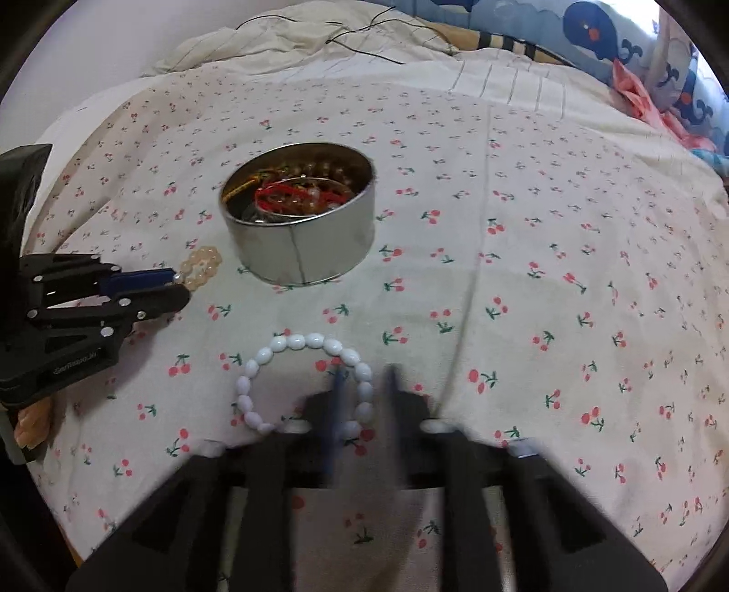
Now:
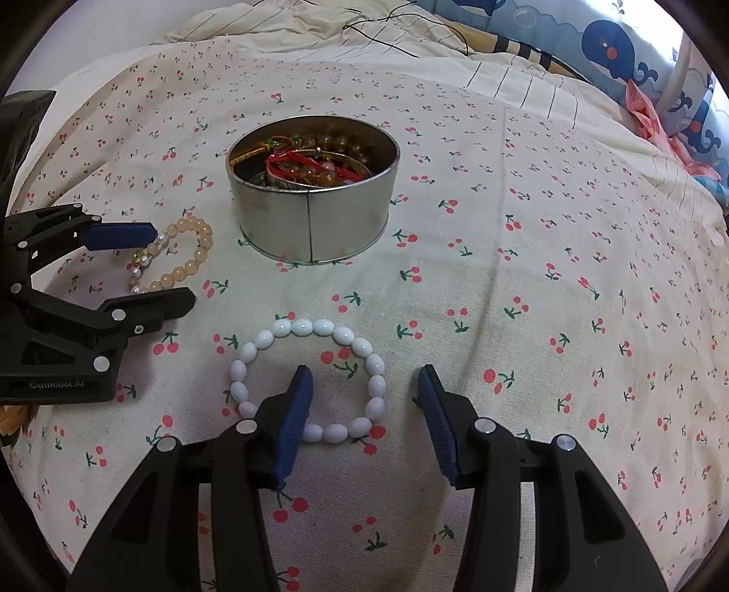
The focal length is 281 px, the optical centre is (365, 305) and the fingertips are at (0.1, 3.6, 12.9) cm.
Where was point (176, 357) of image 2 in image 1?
[188, 377]
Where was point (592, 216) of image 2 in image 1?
[581, 207]
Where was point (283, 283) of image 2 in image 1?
[279, 304]
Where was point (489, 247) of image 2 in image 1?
[471, 253]
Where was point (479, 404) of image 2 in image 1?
[465, 403]
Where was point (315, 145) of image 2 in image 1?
[301, 173]
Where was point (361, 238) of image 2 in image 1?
[349, 256]
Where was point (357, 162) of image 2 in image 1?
[340, 185]
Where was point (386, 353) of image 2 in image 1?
[373, 359]
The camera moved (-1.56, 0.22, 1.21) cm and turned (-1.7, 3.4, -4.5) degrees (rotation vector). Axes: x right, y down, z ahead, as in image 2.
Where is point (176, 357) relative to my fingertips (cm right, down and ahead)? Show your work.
In image 1: (188, 377)
Lens distortion: too large to triangulate
Depth ≈ 11.4 cm
Right of the camera ≈ -9.4 cm
Down from the camera ≈ 2.6 cm
From the fingertips = (right, down, depth) - fingertips = (-9.4, 2.6, 11.4) - (0.1, 3.6, 12.9) = (-9.5, -1.0, -1.5) cm
Is that point where the fingertips would close? no
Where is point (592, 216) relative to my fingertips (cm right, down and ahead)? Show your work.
In image 1: (581, 207)
Lens distortion: too large to triangulate
Depth ≈ 18.2 cm
Right of the camera ≈ 20.5 cm
Down from the camera ≈ -8.1 cm
From the fingertips = (right, down, depth) - fingertips = (20.5, -8.1, 18.2) - (0.1, 3.6, 12.9) = (20.4, -11.7, 5.3) cm
Is that point where the fingertips would close? no
